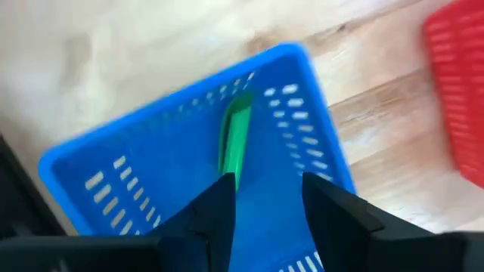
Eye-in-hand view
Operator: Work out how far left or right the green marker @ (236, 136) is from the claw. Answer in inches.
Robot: 0.6 to the left
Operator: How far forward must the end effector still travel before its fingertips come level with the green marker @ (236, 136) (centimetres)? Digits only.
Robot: 4.7
